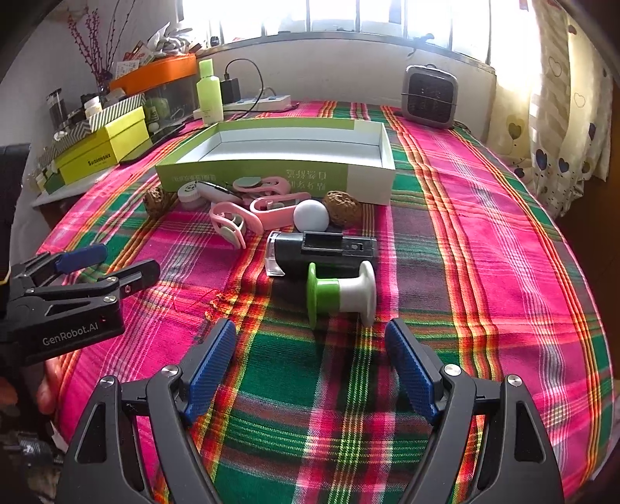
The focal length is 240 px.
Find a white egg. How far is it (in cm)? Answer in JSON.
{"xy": [310, 216], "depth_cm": 15.9}
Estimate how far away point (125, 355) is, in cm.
10.8
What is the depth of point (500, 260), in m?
0.146
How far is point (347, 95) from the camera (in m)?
0.572
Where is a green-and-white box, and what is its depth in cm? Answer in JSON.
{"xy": [278, 149], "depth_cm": 28.3}
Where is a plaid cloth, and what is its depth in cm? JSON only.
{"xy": [484, 248], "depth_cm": 15.6}
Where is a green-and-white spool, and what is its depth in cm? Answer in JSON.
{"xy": [341, 295], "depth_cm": 11.0}
